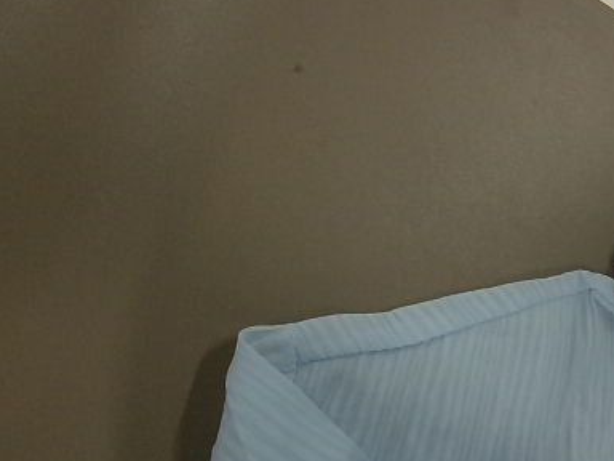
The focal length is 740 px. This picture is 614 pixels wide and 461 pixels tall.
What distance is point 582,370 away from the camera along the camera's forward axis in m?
0.309

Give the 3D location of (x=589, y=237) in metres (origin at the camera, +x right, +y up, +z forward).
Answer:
(0.128, -0.003, 0.328)

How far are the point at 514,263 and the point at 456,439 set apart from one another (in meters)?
0.079

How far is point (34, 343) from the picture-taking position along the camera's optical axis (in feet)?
0.832

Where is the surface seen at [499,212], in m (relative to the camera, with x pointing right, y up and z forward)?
(0.084, 0.008, 0.318)

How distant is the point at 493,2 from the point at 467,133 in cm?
7.0

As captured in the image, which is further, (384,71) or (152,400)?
(384,71)

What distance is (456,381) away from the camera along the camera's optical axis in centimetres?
29.2

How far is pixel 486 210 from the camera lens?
316 millimetres

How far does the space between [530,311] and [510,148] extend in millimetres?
74

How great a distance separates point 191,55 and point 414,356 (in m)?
0.146

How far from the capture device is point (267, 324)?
277mm

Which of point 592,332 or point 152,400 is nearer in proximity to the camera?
point 152,400

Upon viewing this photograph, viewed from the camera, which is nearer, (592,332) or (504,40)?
(592,332)

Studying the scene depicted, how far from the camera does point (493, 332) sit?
302mm

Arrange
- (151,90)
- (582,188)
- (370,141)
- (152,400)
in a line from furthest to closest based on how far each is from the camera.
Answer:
(582,188), (370,141), (151,90), (152,400)

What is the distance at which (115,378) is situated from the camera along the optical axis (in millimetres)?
257

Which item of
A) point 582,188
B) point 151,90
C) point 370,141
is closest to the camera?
point 151,90

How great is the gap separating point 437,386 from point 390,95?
0.123 m

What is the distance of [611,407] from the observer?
309 mm

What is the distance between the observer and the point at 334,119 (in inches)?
12.06

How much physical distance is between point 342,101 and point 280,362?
11.1 centimetres

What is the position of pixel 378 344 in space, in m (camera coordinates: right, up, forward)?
(0.027, -0.044, 0.286)
